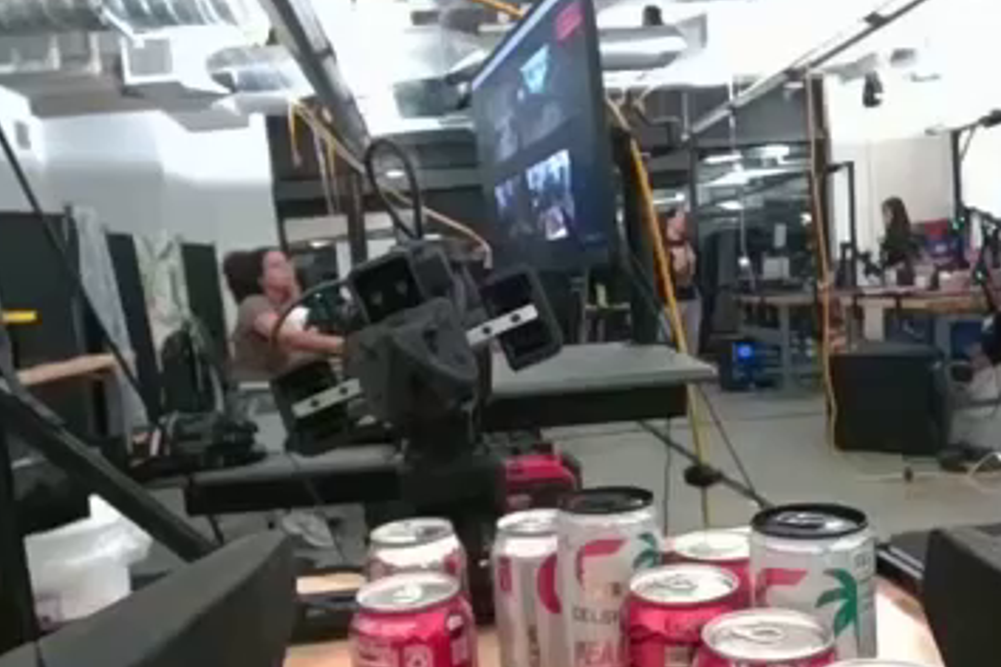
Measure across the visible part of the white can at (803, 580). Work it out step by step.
Real size ≈ 5.2 cm
Opposite edges: (753, 580), (872, 580)
Size in the image = 872 − 753 = 119 px
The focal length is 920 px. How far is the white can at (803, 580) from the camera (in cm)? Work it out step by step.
Depth = focal length × real size ÷ size in the image = 920 × 5.2 ÷ 119 = 40.2 cm
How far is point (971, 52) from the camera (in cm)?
512.9
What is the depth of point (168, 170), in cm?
496.5
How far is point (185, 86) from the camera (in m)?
4.793
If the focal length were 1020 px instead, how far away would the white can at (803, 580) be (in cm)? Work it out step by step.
Depth = focal length × real size ÷ size in the image = 1020 × 5.2 ÷ 119 = 44.6 cm
